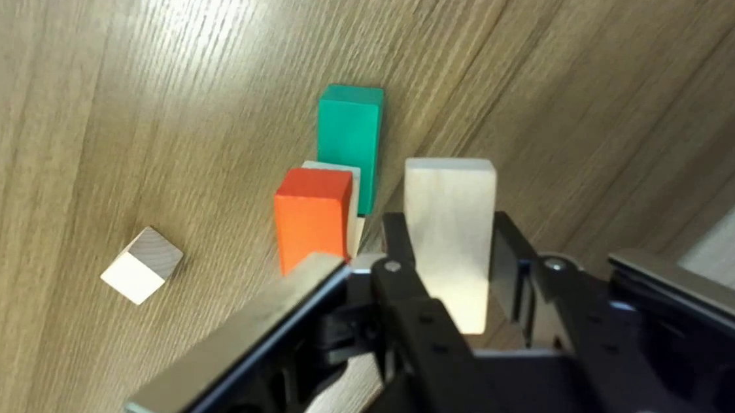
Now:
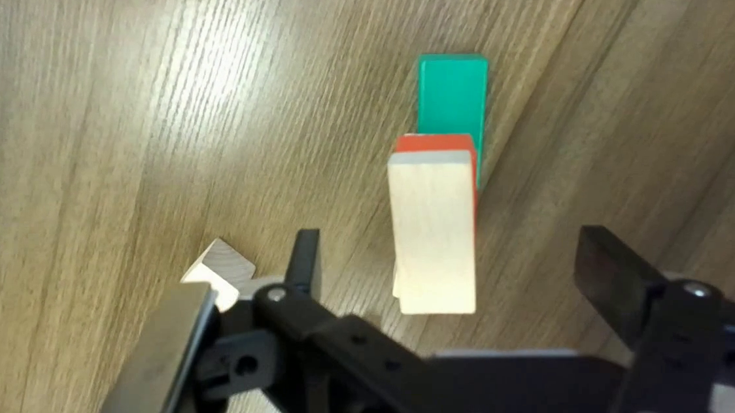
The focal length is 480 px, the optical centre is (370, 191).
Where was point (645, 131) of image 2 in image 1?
[530, 170]
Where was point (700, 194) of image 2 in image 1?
[575, 228]
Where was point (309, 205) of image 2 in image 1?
[231, 205]
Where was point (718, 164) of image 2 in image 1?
[592, 204]
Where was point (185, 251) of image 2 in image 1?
[119, 234]
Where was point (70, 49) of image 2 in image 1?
[7, 47]
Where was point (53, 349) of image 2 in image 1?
[3, 307]
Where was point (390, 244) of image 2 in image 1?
hidden
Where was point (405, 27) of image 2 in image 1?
[317, 58]
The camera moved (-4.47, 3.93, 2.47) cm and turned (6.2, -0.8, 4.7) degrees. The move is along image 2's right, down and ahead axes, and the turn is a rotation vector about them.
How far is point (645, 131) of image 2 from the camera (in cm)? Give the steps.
Same point in image 1: (530, 170)
Lens distortion: small
Without the rotation = (530, 170) rotated by (-6.2, 0.8, -4.7) degrees = (537, 209)
Shift in x = 537 − 645 = -108 px
Pixels from centre = 537 − 370 = 167 px
Depth = (focal length × move right − pixels from centre × move ahead) / shift = (480 × (-4.47) − 167 × 2.47) / (-108) = (-2145.6 − 412.49) / (-108) = -2558.09 / (-108) = 23.7 cm
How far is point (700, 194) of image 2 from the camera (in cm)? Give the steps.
Same point in image 1: (575, 228)
Lens distortion: small
Without the rotation = (575, 228) rotated by (-6.2, 0.8, -4.7) degrees = (590, 264)
Shift in x = 590 − 700 = -110 px
Pixels from centre = 590 − 370 = 220 px
Depth = (focal length × move right − pixels from centre × move ahead) / shift = (480 × (-4.47) − 220 × 2.47) / (-110) = (-2145.6 − 543.4) / (-110) = -2689 / (-110) = 24.4 cm
